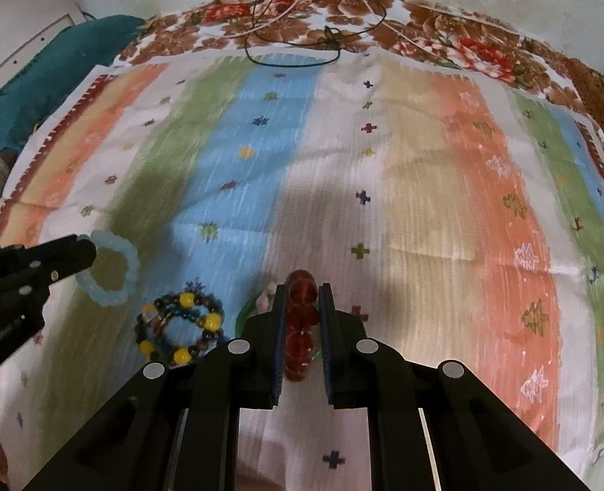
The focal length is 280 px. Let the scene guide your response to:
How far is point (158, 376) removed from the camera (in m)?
0.064

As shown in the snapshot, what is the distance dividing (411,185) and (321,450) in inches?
10.13

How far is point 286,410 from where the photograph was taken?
0.178 m

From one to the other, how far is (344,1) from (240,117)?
50.6cm

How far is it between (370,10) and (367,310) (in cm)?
68.4

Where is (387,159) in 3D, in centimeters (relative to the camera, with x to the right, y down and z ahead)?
(9.5, -9.4, 28.5)

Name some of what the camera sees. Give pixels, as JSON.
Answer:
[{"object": "red bead bracelet", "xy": [302, 326]}]

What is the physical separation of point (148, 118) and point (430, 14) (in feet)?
2.210

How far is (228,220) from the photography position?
0.259 meters

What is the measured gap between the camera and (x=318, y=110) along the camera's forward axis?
33.7cm

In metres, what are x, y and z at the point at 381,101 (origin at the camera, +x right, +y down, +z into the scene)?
(0.113, -0.203, 0.342)

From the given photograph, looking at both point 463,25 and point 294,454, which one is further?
point 463,25

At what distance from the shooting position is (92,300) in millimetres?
222

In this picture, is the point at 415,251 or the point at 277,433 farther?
the point at 415,251

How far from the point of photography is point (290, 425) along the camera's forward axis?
172mm

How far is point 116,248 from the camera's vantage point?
25.2cm

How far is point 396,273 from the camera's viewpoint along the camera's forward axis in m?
0.224

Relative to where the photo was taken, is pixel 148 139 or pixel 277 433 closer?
pixel 277 433
